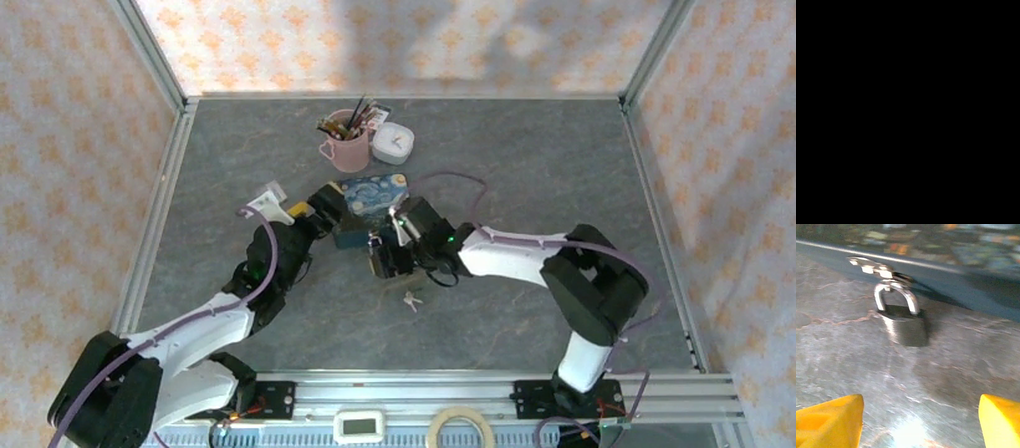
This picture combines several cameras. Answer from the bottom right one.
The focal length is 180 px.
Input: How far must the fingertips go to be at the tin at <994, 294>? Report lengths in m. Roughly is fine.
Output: About 0.06 meters straight-line.
